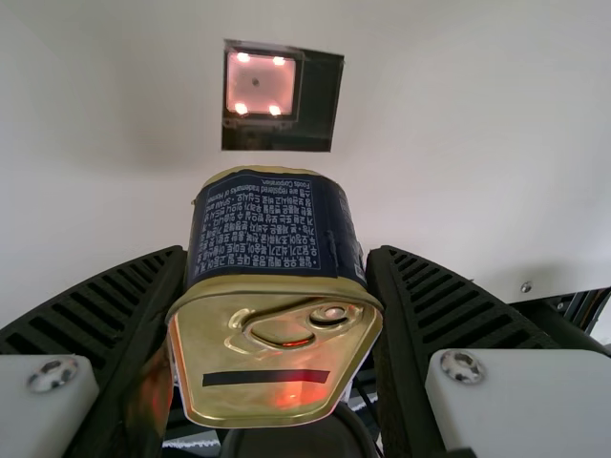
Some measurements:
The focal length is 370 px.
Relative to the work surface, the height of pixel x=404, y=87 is 0.0 centimetres.
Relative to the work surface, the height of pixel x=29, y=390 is 16.7 centimetres.
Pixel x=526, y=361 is 18.8 centimetres above the work surface.
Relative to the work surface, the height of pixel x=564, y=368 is 19.1 centimetres.
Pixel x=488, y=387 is 19.0 centimetres above the work surface.
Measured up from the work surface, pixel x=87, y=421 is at 17.0 centimetres.
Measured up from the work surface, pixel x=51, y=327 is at 14.6 centimetres.
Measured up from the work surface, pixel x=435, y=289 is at 15.8 centimetres.
